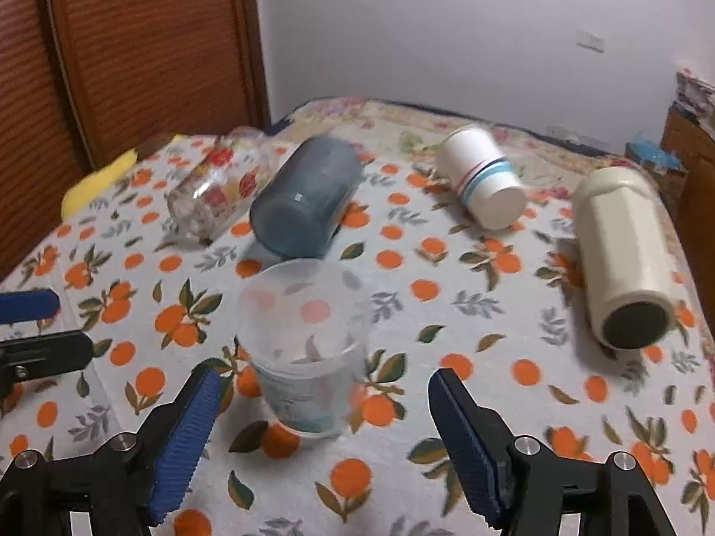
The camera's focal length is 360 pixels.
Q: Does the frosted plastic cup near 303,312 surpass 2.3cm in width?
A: yes
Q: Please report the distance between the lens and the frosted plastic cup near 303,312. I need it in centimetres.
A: about 14.9cm
